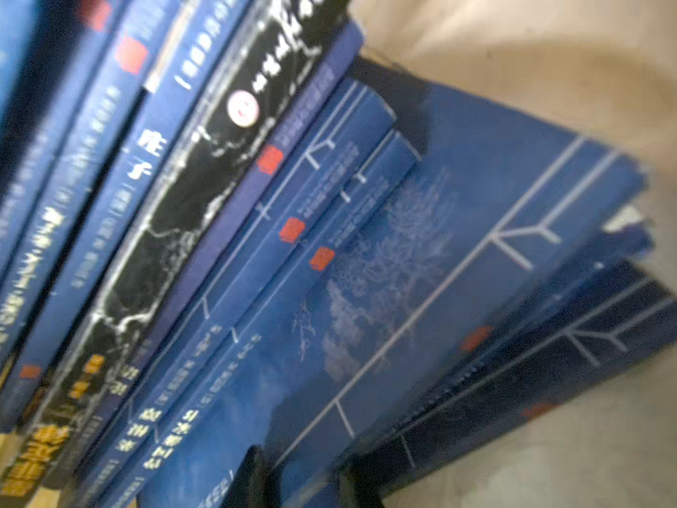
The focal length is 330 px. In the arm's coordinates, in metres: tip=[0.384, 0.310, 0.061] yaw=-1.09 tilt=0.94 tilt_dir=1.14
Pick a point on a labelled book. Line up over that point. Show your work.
Labelled book: at (205, 166)
Going straight down, the gripper lands at: (305, 470)
Gap right in the picture ≈ -0.001 m
Gap up in the picture ≈ 0.074 m
Picture right, in the arm's axes = (cos(yaw), sin(yaw)) = (cos(-1.09), sin(-1.09)) = (0.462, -0.887)
Picture up, in the arm's axes = (-sin(yaw), cos(yaw)) = (0.887, 0.462)
Move = gap right * picture right + gap up * picture up = -0.001 * (0.462, -0.887) + 0.074 * (0.887, 0.462) = (0.065, 0.035) m
New position = tip + move = (0.384, 0.310) + (0.065, 0.035) = (0.449, 0.345) m
Distance to move = sqrt(0.065^2 + 0.035^2) = 0.074 m
Lined up before the move (within 0.02 m)? 0.074 >= 0.02, so no
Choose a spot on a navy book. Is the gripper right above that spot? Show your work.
Navy book: at (108, 104)
Going straight down, the gripper lands at: (305, 470)
Gap right in the picture ≈ -0.011 m
Gap up in the picture ≈ 0.082 m
Picture right, in the arm's axes = (cos(yaw), sin(yaw)) = (cos(-1.09), sin(-1.09)) = (0.462, -0.887)
Picture up, in the arm's axes = (-sin(yaw), cos(yaw)) = (0.887, 0.462)
Move = gap right * picture right + gap up * picture up = -0.011 * (0.462, -0.887) + 0.082 * (0.887, 0.462) = (0.068, 0.048) m
New position = tip + move = (0.384, 0.310) + (0.068, 0.048) = (0.452, 0.358) m
Distance to move = sqrt(0.068^2 + 0.048^2) = 0.083 m
Lined up (within 0.02 m)? 0.083 >= 0.02, so no
